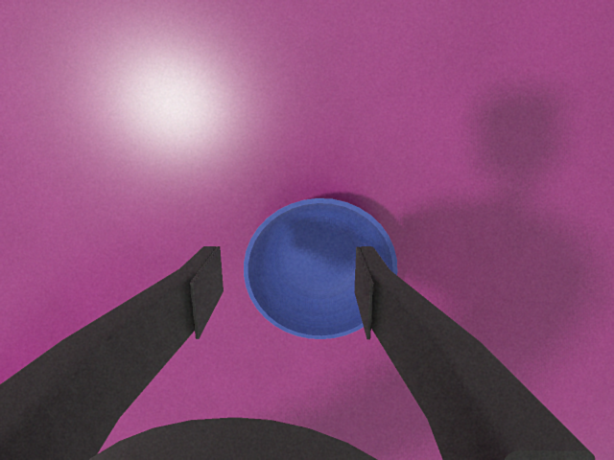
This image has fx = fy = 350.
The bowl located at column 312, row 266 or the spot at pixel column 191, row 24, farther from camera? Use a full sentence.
Comparing the spot at pixel column 191, row 24 and the bowl located at column 312, row 266, the more distant object is the bowl located at column 312, row 266.
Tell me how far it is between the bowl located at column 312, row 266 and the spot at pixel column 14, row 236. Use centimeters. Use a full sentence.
The direct distance between the bowl located at column 312, row 266 and the spot at pixel column 14, row 236 works out to 21.9 cm.
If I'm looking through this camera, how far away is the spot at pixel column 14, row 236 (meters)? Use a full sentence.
From where the picture was taken, the spot at pixel column 14, row 236 is about 0.254 m away.
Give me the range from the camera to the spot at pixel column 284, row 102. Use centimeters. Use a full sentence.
In camera coordinates, the spot at pixel column 284, row 102 has a depth of 22.3 cm.
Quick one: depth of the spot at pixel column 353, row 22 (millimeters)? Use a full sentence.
The spot at pixel column 353, row 22 is at a depth of 209 mm.
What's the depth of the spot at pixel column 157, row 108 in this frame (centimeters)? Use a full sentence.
From the lens, the spot at pixel column 157, row 108 is about 22.6 cm away.
